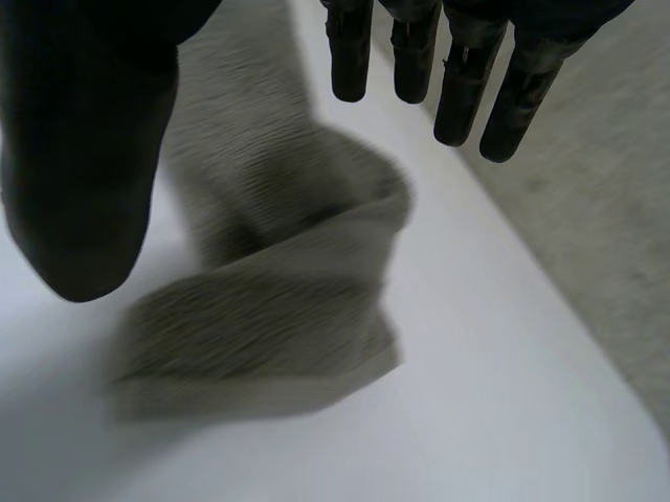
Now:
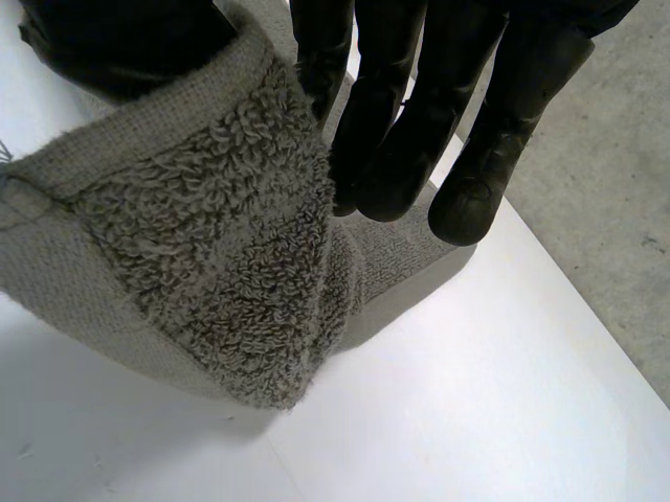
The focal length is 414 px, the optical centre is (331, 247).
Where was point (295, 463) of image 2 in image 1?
[389, 444]
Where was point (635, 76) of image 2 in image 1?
[628, 140]
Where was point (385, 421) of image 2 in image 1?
[436, 420]
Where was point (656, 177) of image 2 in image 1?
[644, 223]
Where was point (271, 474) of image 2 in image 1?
[377, 450]
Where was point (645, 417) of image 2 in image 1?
[626, 423]
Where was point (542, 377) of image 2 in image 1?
[542, 390]
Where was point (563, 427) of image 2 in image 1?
[557, 428]
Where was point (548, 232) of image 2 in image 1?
[551, 263]
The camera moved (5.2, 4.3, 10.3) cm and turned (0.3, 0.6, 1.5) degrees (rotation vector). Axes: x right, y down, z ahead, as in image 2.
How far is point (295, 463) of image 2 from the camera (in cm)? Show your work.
Match in image 1: (389, 444)
Lens distortion: small
Corrected for the turn = (389, 444) rotated by (-0.3, -0.6, -1.5) degrees = (390, 445)
Parallax in x = 390 - 295 = 95 px
Pixels from centre = 390 - 331 = 59 px
Depth = (focal length * move right - pixels from centre * move ahead) / parallax = (414 * 5.2 - 59 * 10.3) / 95 = (2152.8 - 607.7) / 95 = 1545.1 / 95 = 16.3 cm
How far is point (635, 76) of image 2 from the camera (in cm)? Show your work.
Match in image 1: (628, 140)
Lens distortion: small
Corrected for the turn = (628, 140) rotated by (-0.3, -0.6, -1.5) degrees = (618, 135)
Parallax in y = 135 - 76 = 59 px
Pixels from centre = 135 - 247 = -112 px
Depth = (focal length * move down - pixels from centre * move ahead) / parallax = (414 * 4.3 - (-112) * 10.3) / 59 = (1780.2 - (-1153.6)) / 59 = 2933.8 / 59 = 49.7 cm
